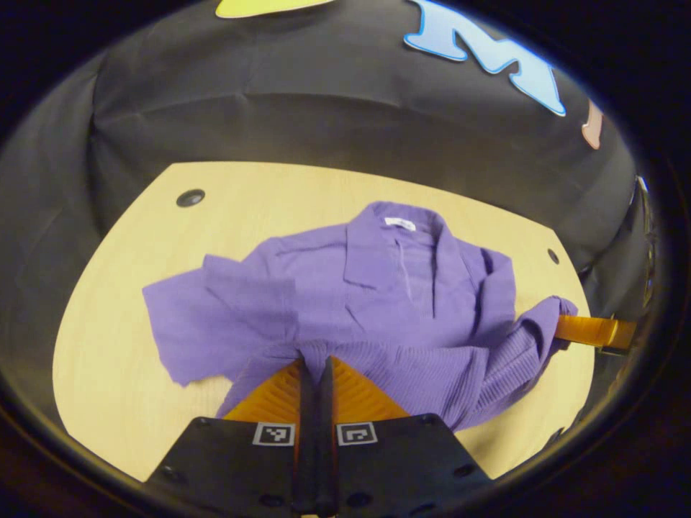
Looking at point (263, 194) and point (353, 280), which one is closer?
point (353, 280)

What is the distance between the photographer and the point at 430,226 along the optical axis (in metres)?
0.384

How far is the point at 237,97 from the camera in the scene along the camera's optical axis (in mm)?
335

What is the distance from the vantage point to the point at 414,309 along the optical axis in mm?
288

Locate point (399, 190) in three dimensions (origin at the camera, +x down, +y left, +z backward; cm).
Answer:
(-17.8, -12.6, -49.9)

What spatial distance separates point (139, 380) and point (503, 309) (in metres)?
0.505

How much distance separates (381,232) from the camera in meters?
0.368

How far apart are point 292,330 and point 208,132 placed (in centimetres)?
54.8

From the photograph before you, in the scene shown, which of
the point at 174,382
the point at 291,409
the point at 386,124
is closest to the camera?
the point at 291,409

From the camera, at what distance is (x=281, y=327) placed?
24.2 cm

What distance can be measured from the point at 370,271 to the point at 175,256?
30.1 cm

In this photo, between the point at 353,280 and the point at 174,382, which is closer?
the point at 174,382

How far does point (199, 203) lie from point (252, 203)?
11.4 cm

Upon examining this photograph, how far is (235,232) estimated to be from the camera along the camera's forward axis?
342 millimetres

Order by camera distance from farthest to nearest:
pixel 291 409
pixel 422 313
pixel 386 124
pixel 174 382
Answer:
pixel 386 124, pixel 422 313, pixel 174 382, pixel 291 409

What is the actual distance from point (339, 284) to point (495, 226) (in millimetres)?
467

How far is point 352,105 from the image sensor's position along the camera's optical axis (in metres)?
0.363

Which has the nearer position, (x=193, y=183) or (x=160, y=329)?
(x=160, y=329)

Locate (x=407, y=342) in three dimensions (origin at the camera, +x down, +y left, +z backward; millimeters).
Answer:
(113, -77, -257)

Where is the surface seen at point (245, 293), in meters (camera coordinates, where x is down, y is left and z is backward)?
(0.046, 0.116, -0.246)

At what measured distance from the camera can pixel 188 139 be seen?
41.3 centimetres

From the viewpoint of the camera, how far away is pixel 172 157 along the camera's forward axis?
44.9cm

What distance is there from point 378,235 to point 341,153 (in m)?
0.261
